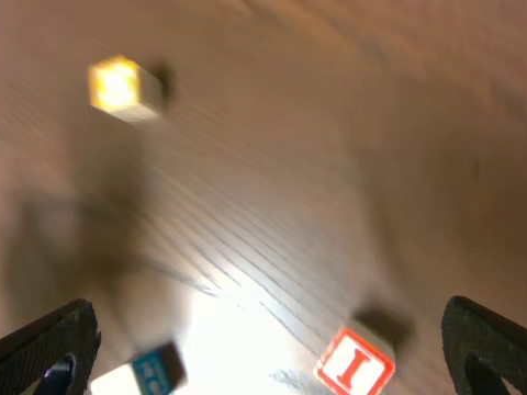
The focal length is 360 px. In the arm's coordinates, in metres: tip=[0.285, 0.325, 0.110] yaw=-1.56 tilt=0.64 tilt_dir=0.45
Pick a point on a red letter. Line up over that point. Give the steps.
Red letter: at (361, 358)
Going straight down, the gripper lands at: (328, 284)
Offset right in the picture: about 0.020 m
Offset up in the picture: about -0.032 m
Picture right, in the arm's axes = (cos(yaw), sin(yaw)) = (cos(-1.56), sin(-1.56)) = (0.011, -1.000)
Picture up, in the arm's axes = (-sin(yaw), cos(yaw)) = (1.000, 0.011)
Move = offset right * picture right + offset up * picture up = 0.020 * (0.011, -1.000) + (-0.032) * (1.000, 0.011) = (-0.032, -0.020) m
New position = tip + move = (0.285, 0.325) + (-0.032, -0.020) = (0.253, 0.305) m
Length of the move = sqrt((-0.032)^2 + (-0.020)^2) = 0.038 m
Already lined up (within 0.02 m)? 0.038 >= 0.02, so no
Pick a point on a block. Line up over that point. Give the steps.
Block: at (125, 88)
Going straight down, the gripper lands at: (328, 284)
Offset right in the picture: about -0.124 m
Offset up in the picture: about 0.123 m
Picture right, in the arm's axes = (cos(yaw), sin(yaw)) = (cos(-1.56), sin(-1.56)) = (0.011, -1.000)
Picture up, in the arm's axes = (-sin(yaw), cos(yaw)) = (1.000, 0.011)
Move = offset right * picture right + offset up * picture up = -0.124 * (0.011, -1.000) + 0.123 * (1.000, 0.011) = (0.122, 0.125) m
New position = tip + move = (0.285, 0.325) + (0.122, 0.125) = (0.407, 0.450) m
Length of the move = sqrt(0.122^2 + 0.125^2) = 0.175 m
Already lined up (within 0.02 m)? 0.175 >= 0.02, so no
